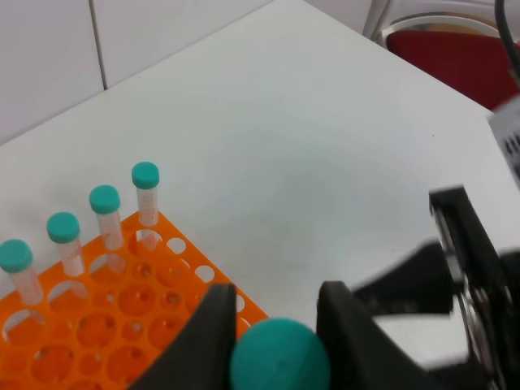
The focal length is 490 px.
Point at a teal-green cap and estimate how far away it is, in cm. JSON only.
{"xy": [145, 172], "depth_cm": 36.5}
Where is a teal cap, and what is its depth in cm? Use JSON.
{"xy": [15, 252], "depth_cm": 32.0}
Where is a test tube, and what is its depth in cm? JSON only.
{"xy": [62, 225], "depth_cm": 33.5}
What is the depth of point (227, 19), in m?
0.646
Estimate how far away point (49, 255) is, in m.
0.427
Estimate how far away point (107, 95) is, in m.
0.548
